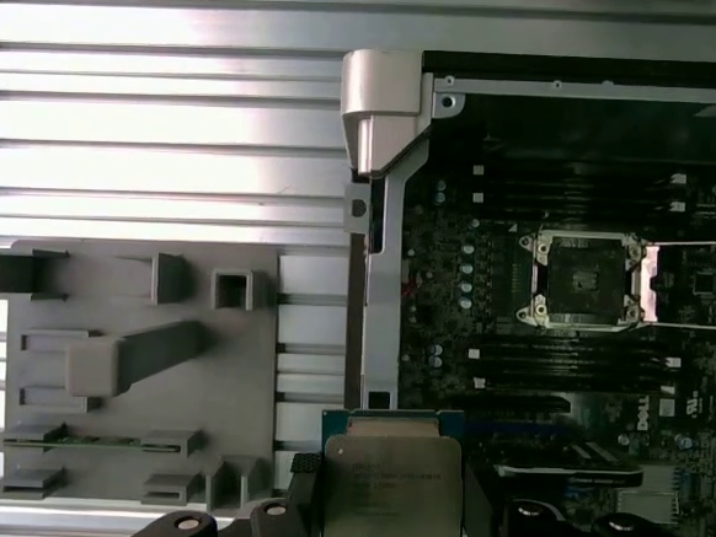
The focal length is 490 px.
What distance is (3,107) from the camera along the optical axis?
406 millimetres

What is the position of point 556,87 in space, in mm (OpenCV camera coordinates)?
(91, -83, 224)

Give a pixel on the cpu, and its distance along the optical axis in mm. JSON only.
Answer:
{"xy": [390, 498], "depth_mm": 148}

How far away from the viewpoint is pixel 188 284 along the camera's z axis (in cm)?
39.2

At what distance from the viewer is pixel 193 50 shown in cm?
40.3

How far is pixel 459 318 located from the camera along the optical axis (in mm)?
370

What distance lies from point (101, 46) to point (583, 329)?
449mm

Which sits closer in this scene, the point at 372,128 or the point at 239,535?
the point at 239,535

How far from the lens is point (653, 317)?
1.161 ft

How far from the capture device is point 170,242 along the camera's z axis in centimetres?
39.6

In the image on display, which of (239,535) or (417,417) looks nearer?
(239,535)

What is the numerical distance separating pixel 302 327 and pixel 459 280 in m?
0.130

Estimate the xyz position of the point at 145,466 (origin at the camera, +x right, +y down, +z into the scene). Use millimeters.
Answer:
(-171, 159, 387)

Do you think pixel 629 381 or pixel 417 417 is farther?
pixel 629 381

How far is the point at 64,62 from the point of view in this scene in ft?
1.331

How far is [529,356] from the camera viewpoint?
0.367 m

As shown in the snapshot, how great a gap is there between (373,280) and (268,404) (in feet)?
0.663

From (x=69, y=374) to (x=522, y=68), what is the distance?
270 mm
